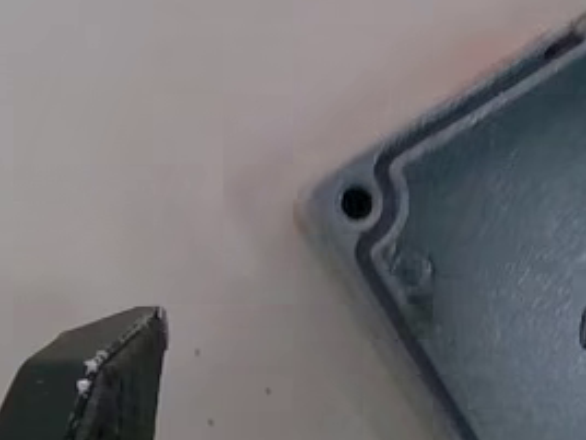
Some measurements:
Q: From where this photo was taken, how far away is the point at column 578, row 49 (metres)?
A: About 0.119 m from the camera.
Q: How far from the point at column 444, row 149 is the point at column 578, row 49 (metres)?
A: Straight line: 0.023 m.
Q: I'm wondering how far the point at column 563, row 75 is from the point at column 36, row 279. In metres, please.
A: Approximately 0.083 m.
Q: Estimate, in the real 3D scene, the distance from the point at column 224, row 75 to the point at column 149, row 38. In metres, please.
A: The distance is about 0.012 m.
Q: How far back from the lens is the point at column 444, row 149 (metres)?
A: I'd estimate 0.127 m.
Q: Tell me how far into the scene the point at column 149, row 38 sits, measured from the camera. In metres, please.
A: Close to 0.128 m.
